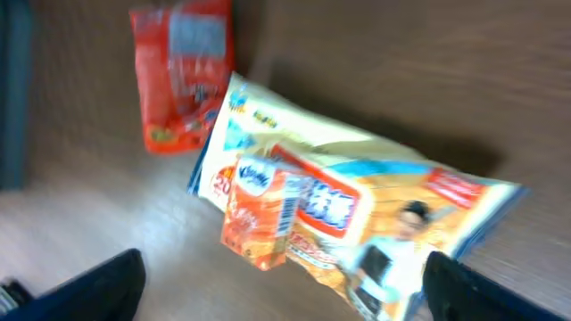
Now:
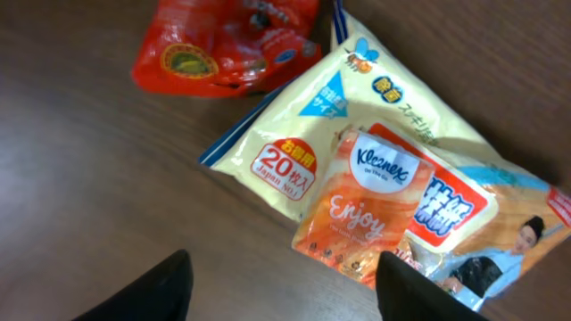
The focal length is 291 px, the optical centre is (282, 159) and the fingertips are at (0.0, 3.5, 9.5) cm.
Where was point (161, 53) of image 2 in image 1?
[147, 133]
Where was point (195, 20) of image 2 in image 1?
[154, 112]
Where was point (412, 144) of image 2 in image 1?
[293, 154]
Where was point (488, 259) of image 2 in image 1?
[375, 246]
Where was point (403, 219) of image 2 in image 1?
[271, 214]
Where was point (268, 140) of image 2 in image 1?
[214, 171]
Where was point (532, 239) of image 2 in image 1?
[417, 224]
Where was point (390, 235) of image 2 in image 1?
[262, 227]
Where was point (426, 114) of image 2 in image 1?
[303, 129]
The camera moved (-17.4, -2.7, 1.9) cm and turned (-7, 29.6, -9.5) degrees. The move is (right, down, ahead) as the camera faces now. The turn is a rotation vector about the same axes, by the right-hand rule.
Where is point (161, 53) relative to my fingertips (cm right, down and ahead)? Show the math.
Match in image 1: (147, 133)
Lens distortion: small
Without the rotation = (147, 133) rotated by (7, -29.6, 9.5) degrees = (-120, 17)
Shift in x = -120 - 161 = -281 px
Pixels from centre = -120 - 282 = -402 px
Depth = (focal length * move right - pixels from centre * move ahead) / shift = (291 * (-17.4) - (-402) * 1.9) / (-281) = (-5063.4 - (-763.8)) / (-281) = -4299.6 / (-281) = 15.3 cm
Right of the camera = (x - centre x) * depth / focal length = (161 - 282) * 15.3 / 291 = -6.4 cm
Down from the camera = (y - centre y) * depth / focal length = (53 - 159) * 15.3 / 291 = -5.6 cm
Offset = (right, down, depth) - fingertips = (-6.4, -5.6, 15.3) - (0.0, 3.5, 9.5) = (-6.4, -9.1, 5.8) cm
If I closed now, would that point be between the fingertips? no
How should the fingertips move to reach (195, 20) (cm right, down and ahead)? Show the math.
Match in image 1: (154, 112)
Lens distortion: small
Without the rotation = (154, 112) rotated by (7, -29.6, 9.5) degrees = (-100, -12)
Shift in x = -100 - 195 = -295 px
Pixels from centre = -100 - 282 = -382 px
Depth = (focal length * move right - pixels from centre * move ahead) / shift = (291 * (-17.4) - (-382) * 1.9) / (-295) = (-5063.4 - (-725.8)) / (-295) = -4337.6 / (-295) = 14.7 cm
Right of the camera = (x - centre x) * depth / focal length = (195 - 282) * 14.7 / 291 = -4.4 cm
Down from the camera = (y - centre y) * depth / focal length = (20 - 159) * 14.7 / 291 = -7.0 cm
Offset = (right, down, depth) - fingertips = (-4.4, -7.0, 14.7) - (0.0, 3.5, 9.5) = (-4.4, -10.5, 5.2) cm
If I closed now, would that point be between the fingertips? no
